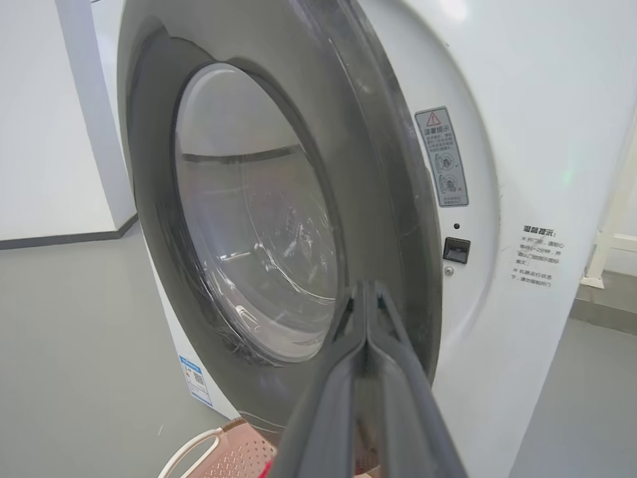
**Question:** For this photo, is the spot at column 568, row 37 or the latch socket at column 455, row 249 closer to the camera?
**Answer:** the spot at column 568, row 37

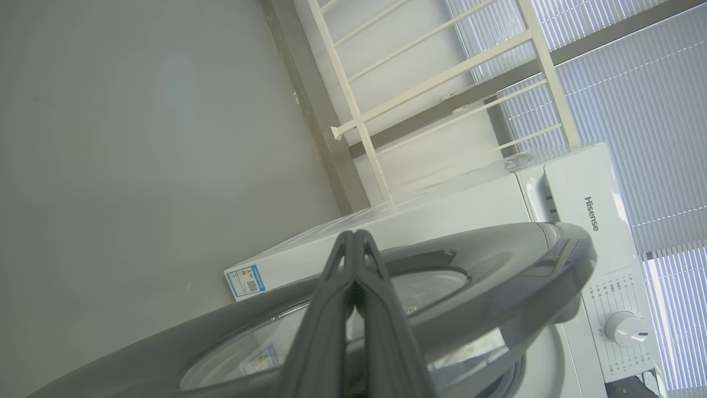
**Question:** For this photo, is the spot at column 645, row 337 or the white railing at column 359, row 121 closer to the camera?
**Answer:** the spot at column 645, row 337

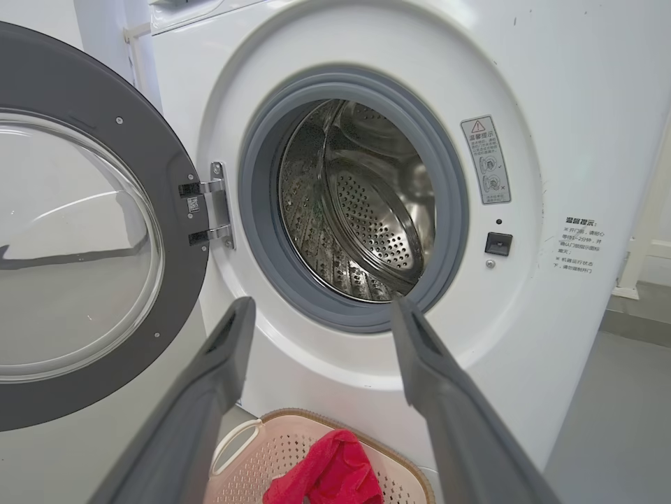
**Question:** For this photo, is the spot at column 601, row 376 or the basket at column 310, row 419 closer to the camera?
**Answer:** the basket at column 310, row 419

